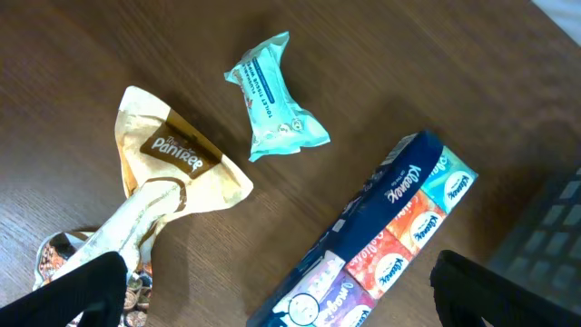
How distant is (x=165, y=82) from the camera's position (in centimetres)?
31.9

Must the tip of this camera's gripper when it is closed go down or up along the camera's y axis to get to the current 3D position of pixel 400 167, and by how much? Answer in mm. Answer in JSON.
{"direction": "up", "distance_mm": 30}

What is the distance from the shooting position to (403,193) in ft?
0.930

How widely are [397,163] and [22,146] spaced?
1.232ft

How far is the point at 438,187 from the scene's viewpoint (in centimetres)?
28.9

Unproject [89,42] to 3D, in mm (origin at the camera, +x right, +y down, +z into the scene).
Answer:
(-215, -130, 312)

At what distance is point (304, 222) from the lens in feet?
1.066

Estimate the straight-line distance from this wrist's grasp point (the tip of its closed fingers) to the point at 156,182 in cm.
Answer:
20.1

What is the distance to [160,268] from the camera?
0.300 metres

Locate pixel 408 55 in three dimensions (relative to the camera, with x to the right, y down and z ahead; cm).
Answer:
(14.6, -13.4, 36.3)

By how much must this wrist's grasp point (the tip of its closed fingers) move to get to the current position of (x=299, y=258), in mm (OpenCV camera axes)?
(10, 68, 225)

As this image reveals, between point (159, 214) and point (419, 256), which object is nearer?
point (159, 214)

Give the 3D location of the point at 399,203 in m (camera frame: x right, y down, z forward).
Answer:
(0.104, 0.037, 0.282)

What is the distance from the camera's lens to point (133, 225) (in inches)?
10.17

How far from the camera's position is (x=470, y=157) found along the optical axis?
0.361 m

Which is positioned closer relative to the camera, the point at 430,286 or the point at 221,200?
the point at 221,200

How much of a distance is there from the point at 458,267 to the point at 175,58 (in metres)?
0.331

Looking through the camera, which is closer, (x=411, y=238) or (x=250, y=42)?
(x=411, y=238)

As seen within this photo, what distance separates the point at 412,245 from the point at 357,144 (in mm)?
124

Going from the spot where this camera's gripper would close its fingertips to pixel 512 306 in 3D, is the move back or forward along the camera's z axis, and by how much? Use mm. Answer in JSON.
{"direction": "back", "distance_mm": 33}

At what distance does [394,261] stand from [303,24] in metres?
0.278

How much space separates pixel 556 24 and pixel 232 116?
453 mm

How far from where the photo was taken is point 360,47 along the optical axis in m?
0.356

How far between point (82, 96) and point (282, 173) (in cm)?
22.5

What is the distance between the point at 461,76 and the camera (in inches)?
14.60
